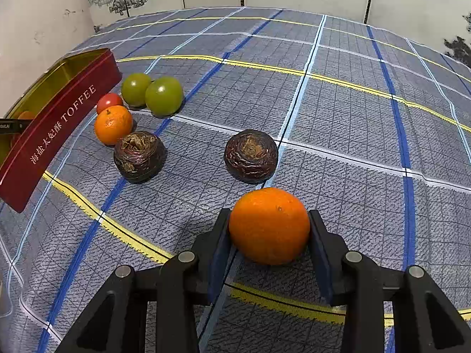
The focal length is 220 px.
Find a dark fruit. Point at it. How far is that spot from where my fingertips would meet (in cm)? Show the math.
Where the fingertips would meet: at (269, 219), depth ≈ 12.9 cm
Dark fruit: at (251, 153), depth ≈ 13.3 cm
Forward = object depth − fingertip depth = 13.3 − 12.9 = 0.4 cm
Right of the fingertips ≈ -1.1 cm
Down from the fingertips ≈ -4.0 cm
Straight-line distance = √(forward² + right² + down²) = √(0.4² + (-1.1)² + (-4.0)²) = 4.2 cm
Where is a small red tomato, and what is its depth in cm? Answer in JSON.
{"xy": [109, 100], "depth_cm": 16.8}
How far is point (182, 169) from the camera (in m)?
0.149
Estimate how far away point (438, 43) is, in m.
0.530
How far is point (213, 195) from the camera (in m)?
0.137
